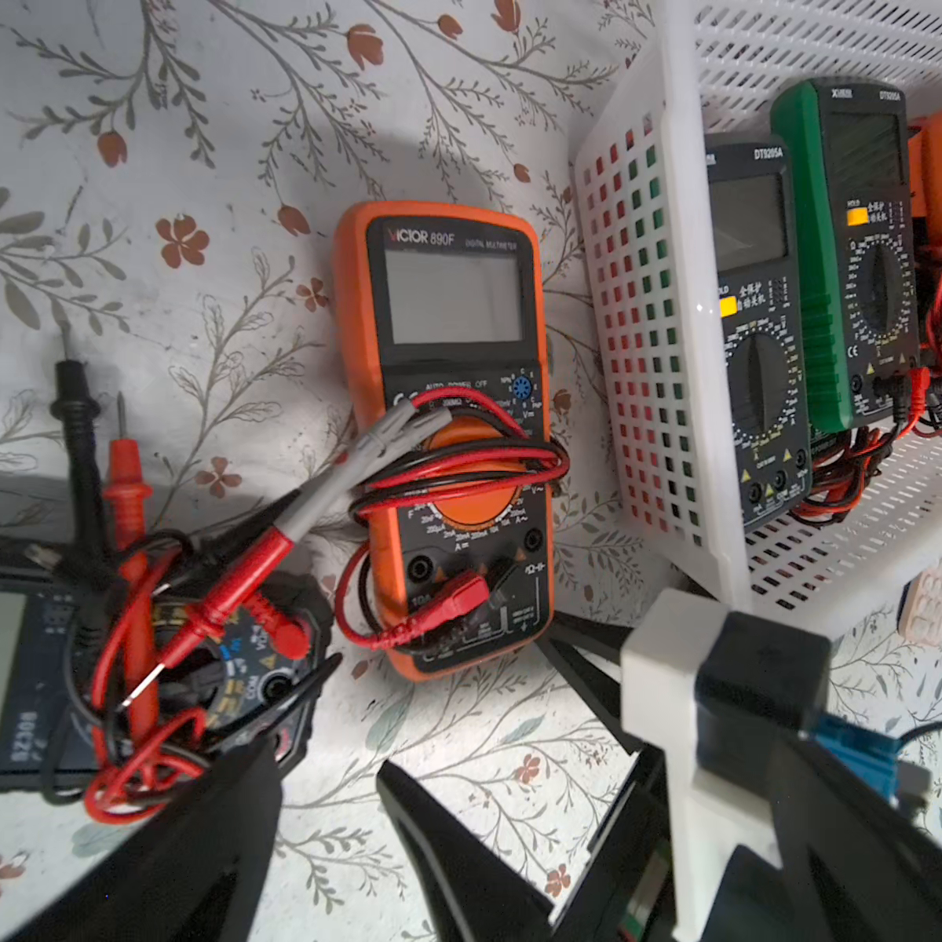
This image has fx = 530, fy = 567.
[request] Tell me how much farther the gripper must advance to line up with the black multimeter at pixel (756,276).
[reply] 19.2cm
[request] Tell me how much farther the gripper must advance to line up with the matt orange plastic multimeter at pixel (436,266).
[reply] 14.6cm
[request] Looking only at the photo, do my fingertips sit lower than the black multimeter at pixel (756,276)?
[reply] yes
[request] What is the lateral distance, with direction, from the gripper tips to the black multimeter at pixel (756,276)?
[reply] right by 11.0cm
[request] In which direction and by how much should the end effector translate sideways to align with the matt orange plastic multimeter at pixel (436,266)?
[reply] left by 3.0cm
